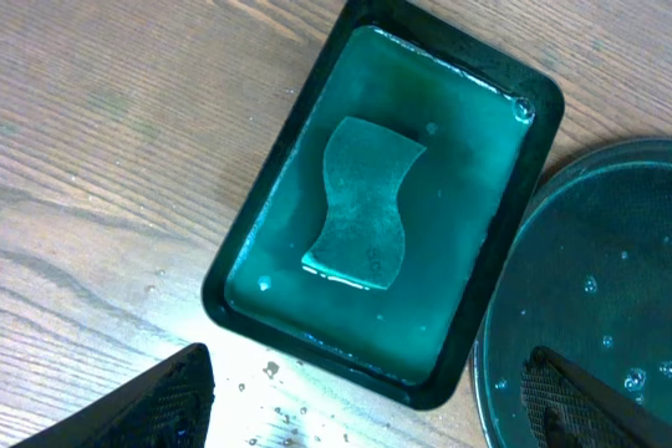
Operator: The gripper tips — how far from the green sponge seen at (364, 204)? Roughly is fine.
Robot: The green sponge seen at (364, 204) is 21 cm away.
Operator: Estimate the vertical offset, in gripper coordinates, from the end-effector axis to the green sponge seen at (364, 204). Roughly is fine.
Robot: The TCP, moving up or down in the gripper frame to center on the green sponge seen at (364, 204), needs to go 4 cm down.
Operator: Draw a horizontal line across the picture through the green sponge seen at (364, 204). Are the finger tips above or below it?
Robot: In the picture, the finger tips are below the green sponge seen at (364, 204).
